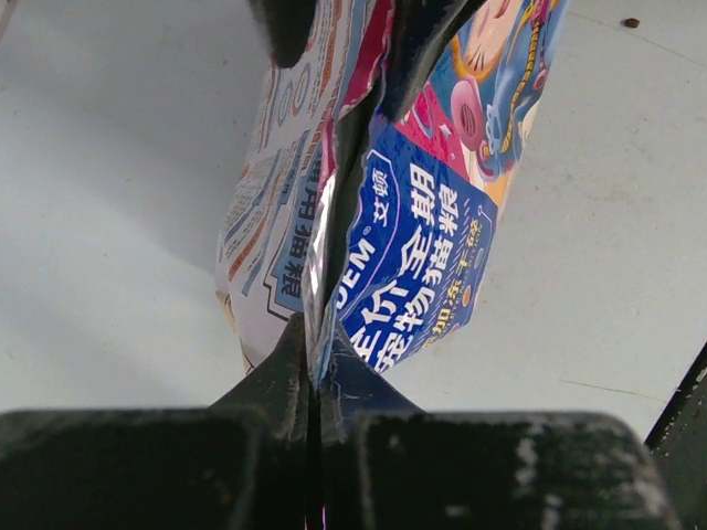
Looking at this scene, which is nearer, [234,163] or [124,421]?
[124,421]

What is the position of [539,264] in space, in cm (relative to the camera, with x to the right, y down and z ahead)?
(14.6, 0.0, 38.4)

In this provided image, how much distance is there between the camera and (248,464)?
35mm

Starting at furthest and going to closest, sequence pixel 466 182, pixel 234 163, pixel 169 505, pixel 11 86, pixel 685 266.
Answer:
pixel 11 86
pixel 234 163
pixel 685 266
pixel 466 182
pixel 169 505

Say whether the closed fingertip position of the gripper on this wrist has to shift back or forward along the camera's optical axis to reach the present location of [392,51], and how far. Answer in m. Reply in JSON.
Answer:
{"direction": "back", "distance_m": 0.037}

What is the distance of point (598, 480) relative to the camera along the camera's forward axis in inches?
1.26

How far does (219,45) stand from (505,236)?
1.011 feet

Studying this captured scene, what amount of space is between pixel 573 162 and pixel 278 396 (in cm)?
36.7

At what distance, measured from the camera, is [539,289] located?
1.258 ft

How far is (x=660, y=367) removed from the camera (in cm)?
36.8

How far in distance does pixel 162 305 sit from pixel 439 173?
0.34 meters

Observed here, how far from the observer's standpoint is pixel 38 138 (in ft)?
1.52

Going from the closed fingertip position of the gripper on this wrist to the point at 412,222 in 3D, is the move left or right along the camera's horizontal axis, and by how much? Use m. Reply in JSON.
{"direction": "right", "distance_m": 0.031}

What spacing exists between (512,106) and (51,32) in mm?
472

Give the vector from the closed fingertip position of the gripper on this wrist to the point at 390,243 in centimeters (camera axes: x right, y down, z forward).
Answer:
(2.3, -2.5, 0.4)

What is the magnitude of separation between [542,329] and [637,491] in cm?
37.5

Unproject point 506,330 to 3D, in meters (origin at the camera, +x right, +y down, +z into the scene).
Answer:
(0.121, 0.052, 0.386)

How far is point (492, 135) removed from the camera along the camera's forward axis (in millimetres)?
228

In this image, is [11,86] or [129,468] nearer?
[129,468]

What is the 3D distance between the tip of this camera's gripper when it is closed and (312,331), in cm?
4.9

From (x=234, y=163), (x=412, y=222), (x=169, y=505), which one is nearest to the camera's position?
(x=169, y=505)

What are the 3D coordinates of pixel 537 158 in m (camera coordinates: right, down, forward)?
(0.145, -0.085, 0.386)

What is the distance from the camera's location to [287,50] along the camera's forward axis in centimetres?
14.0

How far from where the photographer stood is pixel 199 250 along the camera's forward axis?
16.96 inches

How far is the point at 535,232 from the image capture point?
1.262ft

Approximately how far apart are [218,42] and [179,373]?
310 mm

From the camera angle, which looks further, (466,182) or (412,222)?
(466,182)
